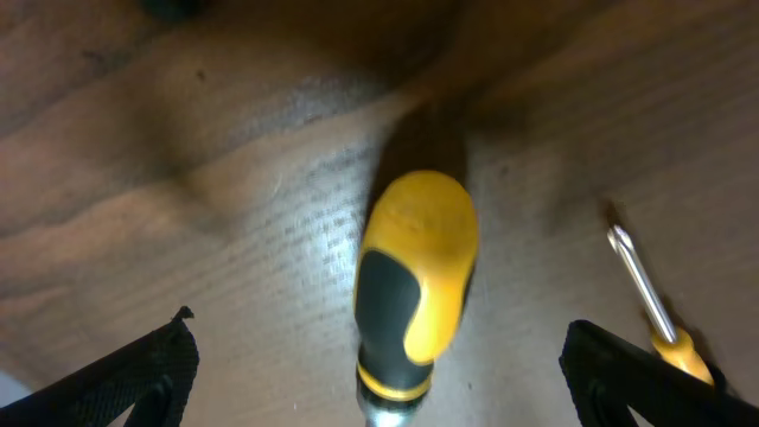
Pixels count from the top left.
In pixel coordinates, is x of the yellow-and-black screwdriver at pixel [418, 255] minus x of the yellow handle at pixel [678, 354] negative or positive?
negative
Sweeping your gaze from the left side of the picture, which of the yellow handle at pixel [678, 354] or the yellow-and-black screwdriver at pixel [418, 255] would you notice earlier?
the yellow-and-black screwdriver
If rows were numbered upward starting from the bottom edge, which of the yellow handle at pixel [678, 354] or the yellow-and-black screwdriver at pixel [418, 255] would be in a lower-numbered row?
the yellow handle
